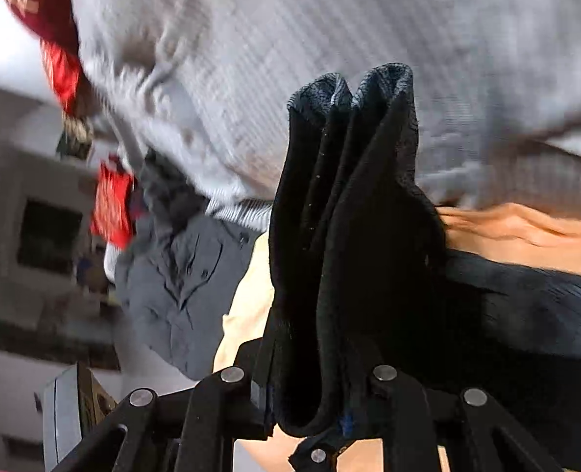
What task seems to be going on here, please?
Picking up or handling clothes.
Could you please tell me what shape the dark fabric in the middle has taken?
It is a tall, narrow bunch with folds that run lengthwise.
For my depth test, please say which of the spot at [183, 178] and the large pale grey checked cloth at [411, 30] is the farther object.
The spot at [183, 178]
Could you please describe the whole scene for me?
A black gripper is at the bottom of the view, with a piece of dark fabric bunched up between its jaws. Around it are more dark clothes, a pale orange cloth surface and a large light grey textile, with some red items off to the left. The room in the background is tilted and blurry.
